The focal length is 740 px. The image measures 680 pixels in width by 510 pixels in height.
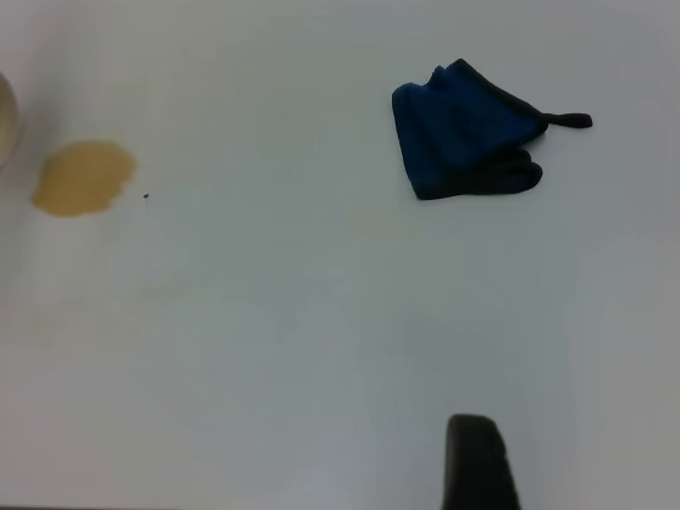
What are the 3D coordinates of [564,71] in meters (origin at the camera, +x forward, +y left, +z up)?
(0.657, -0.197, 0.161)

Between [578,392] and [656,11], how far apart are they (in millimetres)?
400

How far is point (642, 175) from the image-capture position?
589 millimetres

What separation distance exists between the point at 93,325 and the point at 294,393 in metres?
0.157

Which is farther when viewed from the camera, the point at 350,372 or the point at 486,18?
the point at 486,18

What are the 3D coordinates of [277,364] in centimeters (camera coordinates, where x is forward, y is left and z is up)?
(51.2, 4.3, -7.6)

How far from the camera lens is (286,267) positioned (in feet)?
1.824

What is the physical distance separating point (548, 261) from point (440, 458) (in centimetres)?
17.2

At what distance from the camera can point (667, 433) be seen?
0.473 m

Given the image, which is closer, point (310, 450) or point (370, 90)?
point (310, 450)

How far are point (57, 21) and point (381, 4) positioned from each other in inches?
12.22

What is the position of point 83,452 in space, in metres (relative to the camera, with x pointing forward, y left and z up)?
(0.483, 0.166, -0.128)

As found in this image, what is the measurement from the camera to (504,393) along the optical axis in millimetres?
493

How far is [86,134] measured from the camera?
2.094 ft

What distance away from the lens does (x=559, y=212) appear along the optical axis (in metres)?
0.573

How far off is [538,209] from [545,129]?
0.073 meters

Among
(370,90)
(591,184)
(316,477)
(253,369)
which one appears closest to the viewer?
(316,477)

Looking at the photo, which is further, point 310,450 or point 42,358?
point 42,358

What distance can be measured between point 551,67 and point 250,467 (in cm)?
43.0

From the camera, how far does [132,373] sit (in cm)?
51.3

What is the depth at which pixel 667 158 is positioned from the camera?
59.7cm

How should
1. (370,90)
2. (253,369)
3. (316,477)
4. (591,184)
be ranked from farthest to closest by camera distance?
(370,90)
(591,184)
(253,369)
(316,477)

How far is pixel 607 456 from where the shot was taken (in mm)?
467
